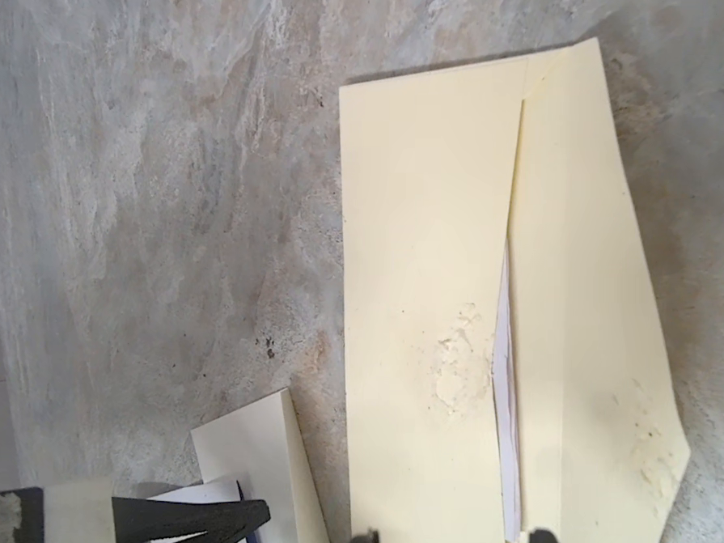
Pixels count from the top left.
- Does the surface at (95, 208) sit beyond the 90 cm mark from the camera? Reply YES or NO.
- NO
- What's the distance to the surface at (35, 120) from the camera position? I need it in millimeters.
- ~557 mm
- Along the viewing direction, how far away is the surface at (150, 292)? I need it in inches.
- ~16.5 in
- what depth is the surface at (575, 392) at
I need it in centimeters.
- ~18.6 cm
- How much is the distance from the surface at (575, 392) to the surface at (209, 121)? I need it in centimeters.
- ~26.2 cm
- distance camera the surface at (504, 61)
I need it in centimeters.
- ~19.4 cm
